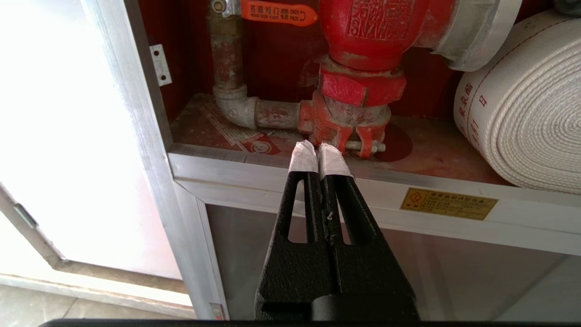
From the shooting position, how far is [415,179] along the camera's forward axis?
31.8cm

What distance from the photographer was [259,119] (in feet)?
1.210

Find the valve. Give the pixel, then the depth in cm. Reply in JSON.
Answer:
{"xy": [368, 36], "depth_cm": 26.1}

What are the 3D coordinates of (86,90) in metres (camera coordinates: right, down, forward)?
(-0.391, -0.146, 0.561)

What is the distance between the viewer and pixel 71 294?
113.3 cm

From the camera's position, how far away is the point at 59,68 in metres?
0.538

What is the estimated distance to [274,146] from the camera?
37.3cm

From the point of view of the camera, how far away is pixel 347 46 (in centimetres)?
27.7

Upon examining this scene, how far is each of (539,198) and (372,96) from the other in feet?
0.662

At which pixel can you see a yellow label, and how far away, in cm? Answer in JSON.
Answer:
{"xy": [448, 203], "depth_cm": 31.9}

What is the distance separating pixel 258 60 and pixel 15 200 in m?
0.890

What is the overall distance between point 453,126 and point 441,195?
15.5cm

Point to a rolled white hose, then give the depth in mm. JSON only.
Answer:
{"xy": [526, 109], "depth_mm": 283}

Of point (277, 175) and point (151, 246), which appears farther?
point (151, 246)

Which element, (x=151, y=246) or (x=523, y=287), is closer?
(x=523, y=287)

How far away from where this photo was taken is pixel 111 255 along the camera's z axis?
0.977 meters

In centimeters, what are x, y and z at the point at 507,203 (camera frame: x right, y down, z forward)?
(22.4, 3.8, 30.7)

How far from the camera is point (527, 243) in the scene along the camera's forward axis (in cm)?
34.0

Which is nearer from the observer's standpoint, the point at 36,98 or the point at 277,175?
the point at 277,175

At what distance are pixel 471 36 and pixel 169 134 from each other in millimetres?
315
